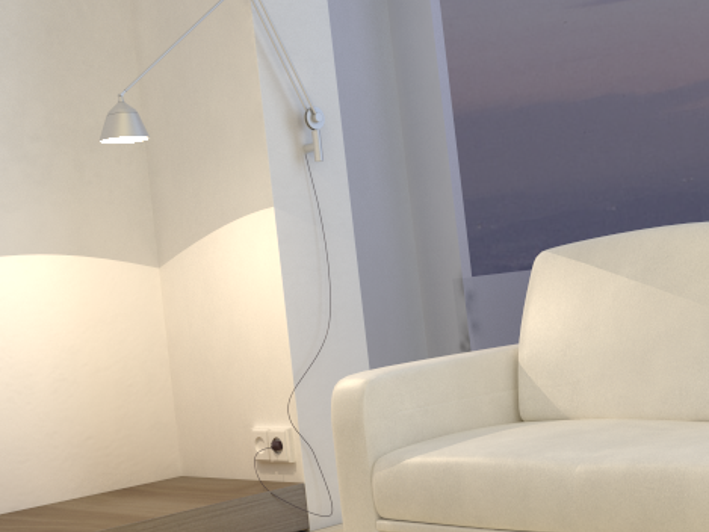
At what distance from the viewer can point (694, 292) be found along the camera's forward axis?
11.1 feet

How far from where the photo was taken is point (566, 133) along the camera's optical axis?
10641mm

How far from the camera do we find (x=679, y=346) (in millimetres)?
3361

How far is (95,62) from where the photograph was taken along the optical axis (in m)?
4.88

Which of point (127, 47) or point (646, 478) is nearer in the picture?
point (646, 478)

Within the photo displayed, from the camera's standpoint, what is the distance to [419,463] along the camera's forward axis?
3.25 metres

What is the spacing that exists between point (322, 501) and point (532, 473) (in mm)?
1626

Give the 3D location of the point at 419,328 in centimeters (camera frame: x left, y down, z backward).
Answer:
(-36, 35, -757)

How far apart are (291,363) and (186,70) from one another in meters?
1.14

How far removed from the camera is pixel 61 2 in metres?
4.80

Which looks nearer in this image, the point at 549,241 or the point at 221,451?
the point at 221,451

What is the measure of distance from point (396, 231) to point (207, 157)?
2.90 m

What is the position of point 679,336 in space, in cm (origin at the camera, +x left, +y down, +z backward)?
(-80, 17, -337)

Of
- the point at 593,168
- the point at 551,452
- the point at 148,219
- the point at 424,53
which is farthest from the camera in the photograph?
the point at 593,168

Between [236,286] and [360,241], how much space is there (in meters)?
2.72

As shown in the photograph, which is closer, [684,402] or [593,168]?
[684,402]

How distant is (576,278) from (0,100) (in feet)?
7.03

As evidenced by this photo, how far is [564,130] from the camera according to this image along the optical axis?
34.9 feet

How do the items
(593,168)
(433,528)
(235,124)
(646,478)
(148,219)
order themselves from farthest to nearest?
(593,168), (148,219), (235,124), (433,528), (646,478)

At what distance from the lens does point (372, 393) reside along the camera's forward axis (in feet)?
11.2

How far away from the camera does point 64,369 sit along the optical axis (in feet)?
15.4

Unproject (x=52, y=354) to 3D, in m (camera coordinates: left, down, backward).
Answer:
(1.06, 0.31, -4.65)

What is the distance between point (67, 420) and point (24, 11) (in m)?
1.46
